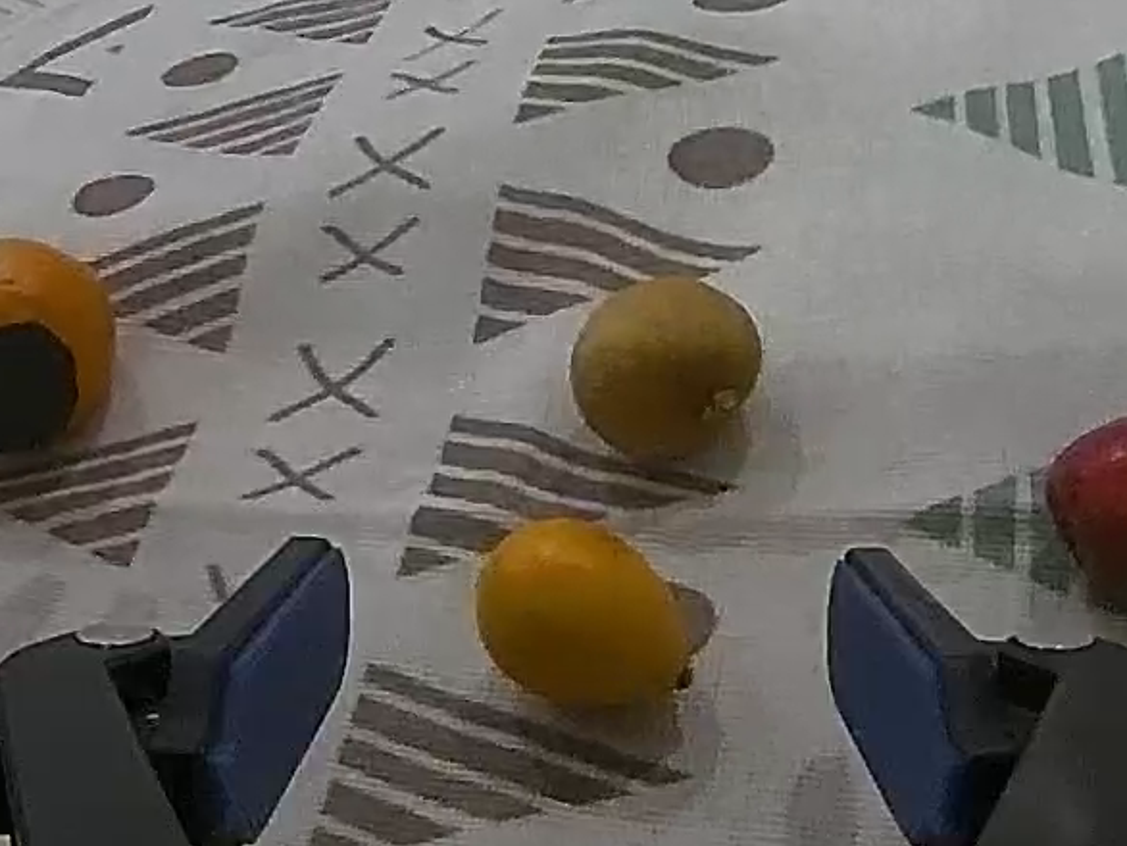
Query: Numbering the items starting from the image's right edge, which gets number 1, the yellow fruit at column 579, row 620 or the small orange at column 2, row 281? Return JSON.
Result: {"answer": "the yellow fruit"}
Query: If you tore the picture into two strips with a vertical tear separating the small orange at column 2, row 281 from the yellow fruit at column 579, row 620, which strip would the yellow fruit at column 579, row 620 be on, the left or right strip? Return JSON.
Result: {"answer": "right"}
